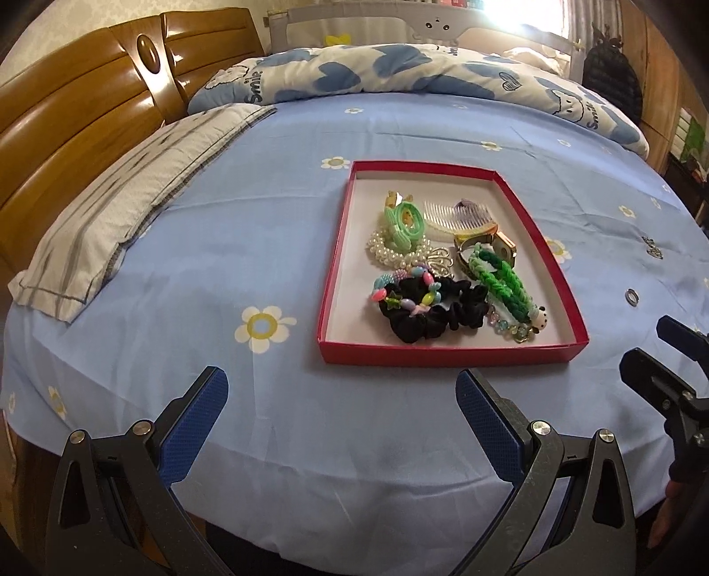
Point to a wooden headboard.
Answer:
(67, 133)

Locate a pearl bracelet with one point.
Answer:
(390, 253)

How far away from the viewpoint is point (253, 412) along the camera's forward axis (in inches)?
6.63

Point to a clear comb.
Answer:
[448, 217]

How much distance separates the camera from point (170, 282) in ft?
0.856

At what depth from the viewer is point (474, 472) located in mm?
128

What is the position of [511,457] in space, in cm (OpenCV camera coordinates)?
(5.1, 5.0, 5.9)

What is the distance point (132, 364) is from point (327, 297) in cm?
19.5

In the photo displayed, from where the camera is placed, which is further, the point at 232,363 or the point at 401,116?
the point at 401,116

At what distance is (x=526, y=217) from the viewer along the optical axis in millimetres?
255

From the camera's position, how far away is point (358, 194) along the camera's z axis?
337 millimetres

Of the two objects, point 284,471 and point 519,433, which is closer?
point 519,433

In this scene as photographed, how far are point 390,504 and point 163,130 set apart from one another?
996 millimetres

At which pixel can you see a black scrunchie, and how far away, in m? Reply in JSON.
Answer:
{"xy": [432, 313], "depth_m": 0.192}

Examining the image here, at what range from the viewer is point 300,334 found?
0.206 metres

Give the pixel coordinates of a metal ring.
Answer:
(632,297)

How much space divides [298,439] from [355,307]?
11.2cm

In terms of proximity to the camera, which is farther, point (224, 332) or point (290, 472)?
point (224, 332)

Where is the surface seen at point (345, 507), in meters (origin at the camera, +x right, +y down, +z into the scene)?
(0.002, 0.129, 0.126)

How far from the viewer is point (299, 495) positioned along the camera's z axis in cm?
13.2

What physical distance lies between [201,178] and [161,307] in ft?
1.007

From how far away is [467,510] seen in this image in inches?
4.42

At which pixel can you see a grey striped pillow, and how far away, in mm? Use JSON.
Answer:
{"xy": [133, 200], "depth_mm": 338}
